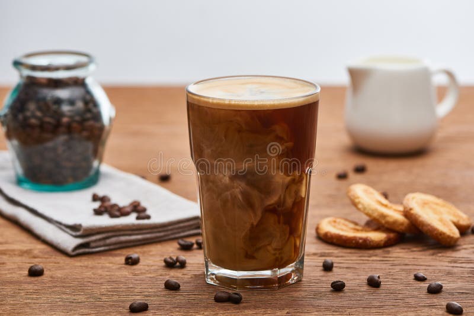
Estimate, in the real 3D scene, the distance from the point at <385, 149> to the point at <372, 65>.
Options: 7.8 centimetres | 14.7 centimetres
7.8 centimetres
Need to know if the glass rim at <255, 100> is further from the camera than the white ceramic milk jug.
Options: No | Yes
No
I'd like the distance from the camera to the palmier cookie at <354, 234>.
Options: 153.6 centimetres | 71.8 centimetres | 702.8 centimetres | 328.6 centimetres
71.8 centimetres
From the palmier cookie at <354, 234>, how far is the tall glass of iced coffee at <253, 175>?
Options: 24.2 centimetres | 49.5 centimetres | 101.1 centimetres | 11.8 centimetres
11.8 centimetres
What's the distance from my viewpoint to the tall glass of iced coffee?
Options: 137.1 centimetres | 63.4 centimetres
63.4 centimetres
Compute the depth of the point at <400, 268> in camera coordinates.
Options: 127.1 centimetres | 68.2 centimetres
68.2 centimetres
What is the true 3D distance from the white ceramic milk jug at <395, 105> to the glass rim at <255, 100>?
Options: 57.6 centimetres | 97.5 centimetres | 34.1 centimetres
34.1 centimetres
